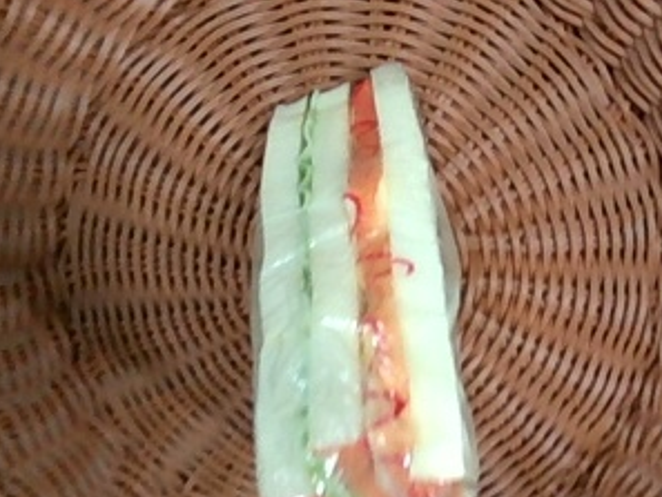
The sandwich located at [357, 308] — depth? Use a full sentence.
The distance between the camera and the sandwich located at [357, 308] comes out to 8.6 inches.
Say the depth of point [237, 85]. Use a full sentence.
Point [237, 85] is at a depth of 12.2 inches.
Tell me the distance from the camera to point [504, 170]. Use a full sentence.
Point [504, 170] sits 11.6 inches from the camera.
